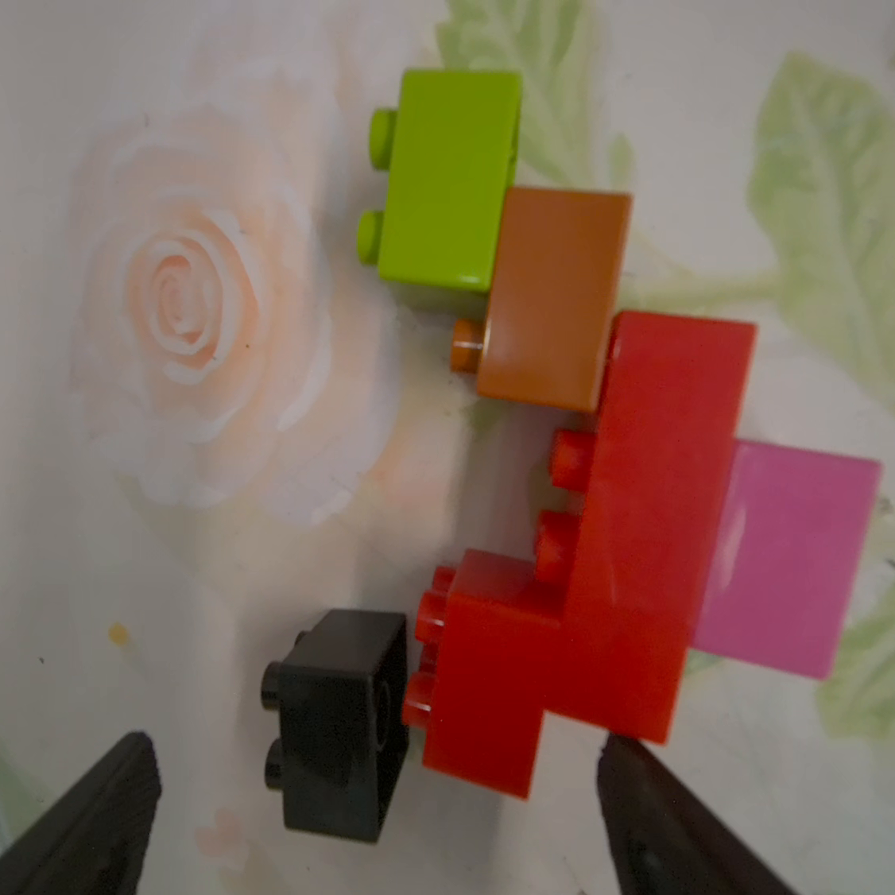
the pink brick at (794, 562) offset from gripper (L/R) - Right 0.065m.
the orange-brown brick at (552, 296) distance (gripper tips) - 0.082m.
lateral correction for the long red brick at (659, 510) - Right.
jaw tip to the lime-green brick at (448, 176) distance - 0.097m.
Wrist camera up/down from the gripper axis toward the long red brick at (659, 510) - Up.
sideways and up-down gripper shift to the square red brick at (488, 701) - Right 0.020m and up 0.006m.
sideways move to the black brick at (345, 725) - Left 0.008m.
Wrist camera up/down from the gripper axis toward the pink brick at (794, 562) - Up.
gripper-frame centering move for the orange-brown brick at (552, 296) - Right 0.028m and up 0.071m.
